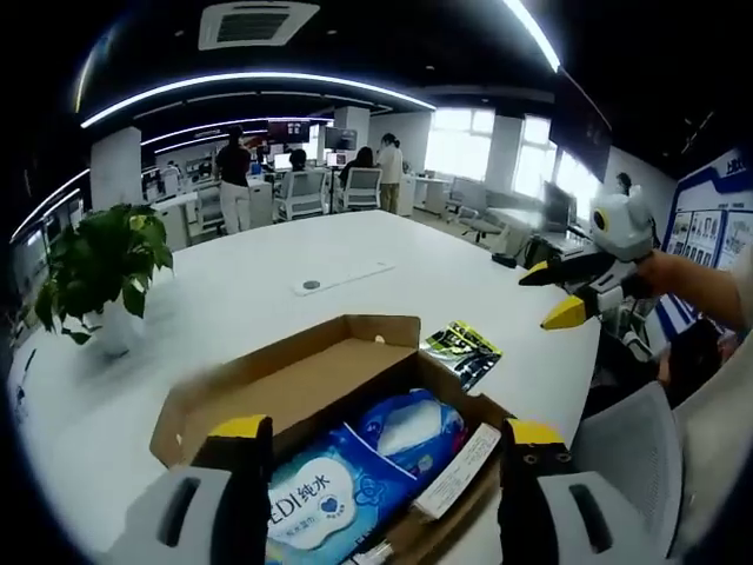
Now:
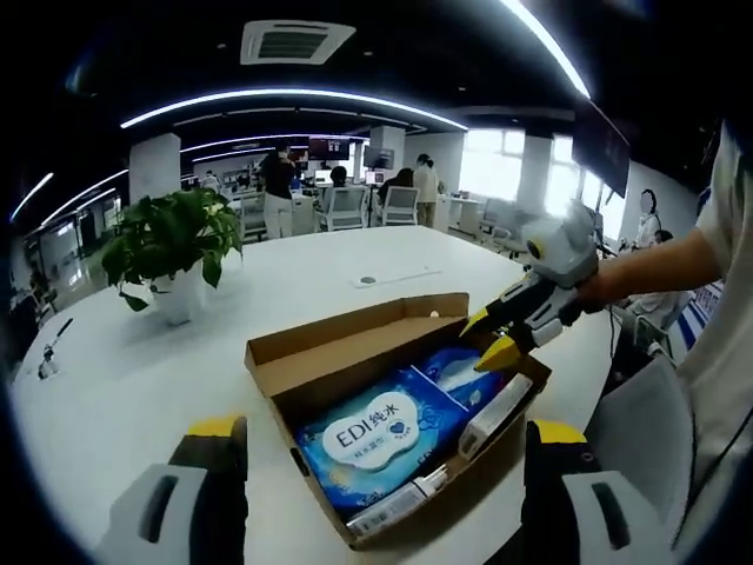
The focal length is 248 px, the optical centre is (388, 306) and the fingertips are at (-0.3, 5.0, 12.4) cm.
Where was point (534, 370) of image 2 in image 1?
[502, 420]
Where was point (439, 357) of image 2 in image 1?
[379, 409]
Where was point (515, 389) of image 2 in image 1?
[477, 448]
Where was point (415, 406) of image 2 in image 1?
[350, 476]
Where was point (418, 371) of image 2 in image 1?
[352, 431]
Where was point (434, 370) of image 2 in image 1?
[375, 425]
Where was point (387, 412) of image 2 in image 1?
[317, 485]
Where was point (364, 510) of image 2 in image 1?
out of view
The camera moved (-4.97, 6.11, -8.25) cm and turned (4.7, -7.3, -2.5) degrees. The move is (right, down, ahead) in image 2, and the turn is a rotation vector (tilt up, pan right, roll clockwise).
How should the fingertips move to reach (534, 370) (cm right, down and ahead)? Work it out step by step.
Same point in image 1: (502, 420)
Lens distortion: too large to triangulate
Depth by eye ≈ 27.7 cm
Right of the camera ≈ 19.2 cm
Down from the camera ≈ 8.3 cm
From the fingertips = (right, down, depth) − fingertips = (19.2, 8.3, 27.7) − (-0.3, 5.0, 12.4) = (19.5, 3.3, 15.3) cm
Would closing now pinch that exact spot? no
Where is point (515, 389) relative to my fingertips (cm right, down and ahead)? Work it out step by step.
Same point in image 1: (477, 448)
Lens distortion: too large to triangulate
Depth by eye ≈ 26.6 cm
Right of the camera ≈ 15.8 cm
Down from the camera ≈ 10.2 cm
From the fingertips = (right, down, depth) − fingertips = (15.8, 10.2, 26.6) − (-0.3, 5.0, 12.4) = (16.1, 5.2, 14.2) cm
Would closing now pinch that exact spot? no
